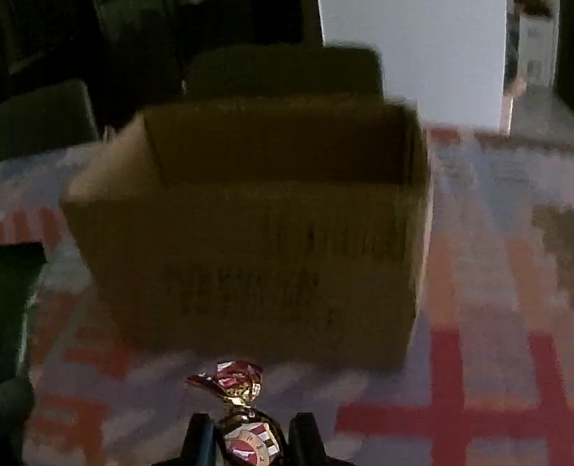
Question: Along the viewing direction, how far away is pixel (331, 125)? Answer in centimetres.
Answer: around 34.5 centimetres

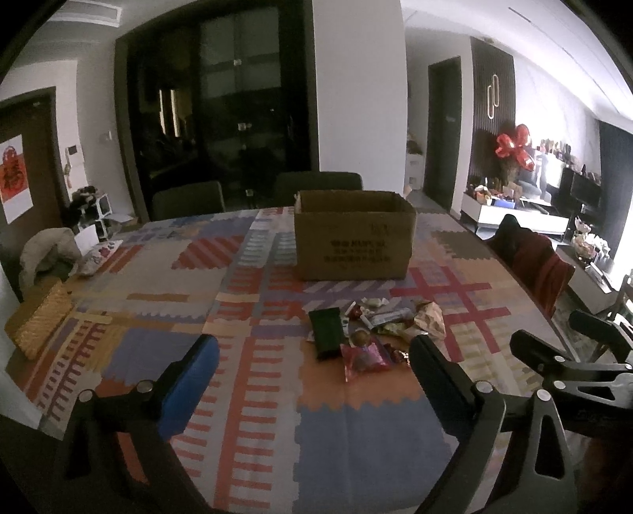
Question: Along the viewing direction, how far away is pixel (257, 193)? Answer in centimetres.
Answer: around 172.3 centimetres

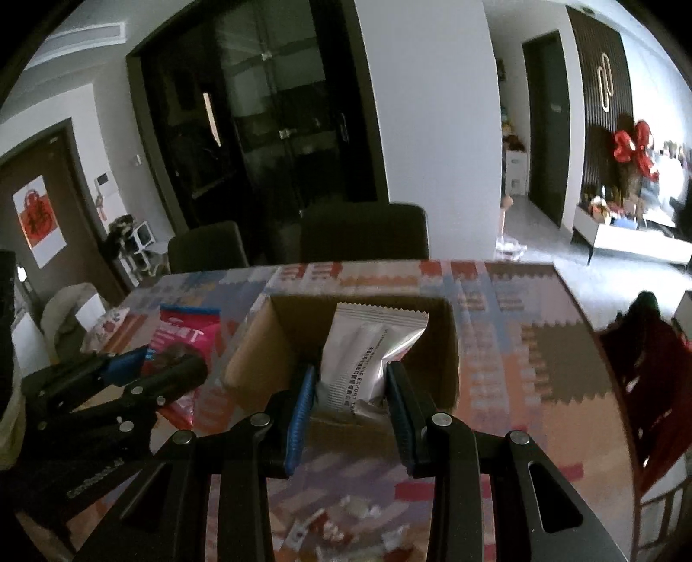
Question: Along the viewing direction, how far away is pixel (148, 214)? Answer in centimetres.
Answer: around 158.4 centimetres

